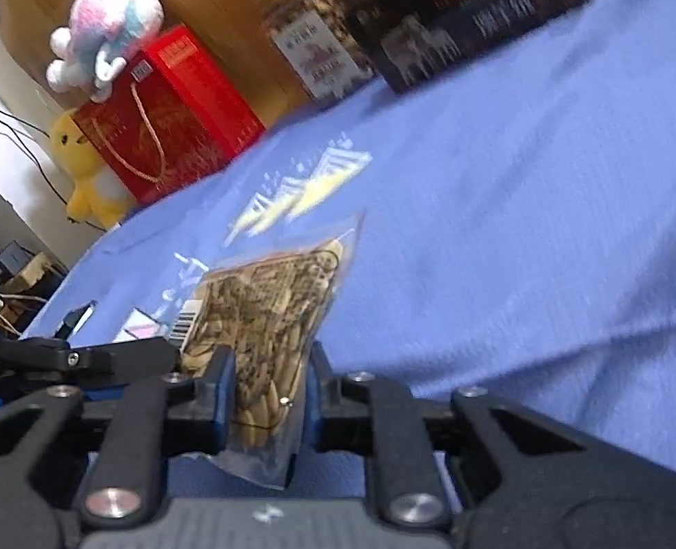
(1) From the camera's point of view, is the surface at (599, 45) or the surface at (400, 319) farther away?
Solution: the surface at (599, 45)
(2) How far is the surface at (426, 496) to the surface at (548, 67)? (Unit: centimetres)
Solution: roughly 26.9 cm
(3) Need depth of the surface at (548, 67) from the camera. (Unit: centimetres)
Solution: roughly 25.9 cm
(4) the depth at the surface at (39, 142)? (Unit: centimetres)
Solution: roughly 91.5 cm
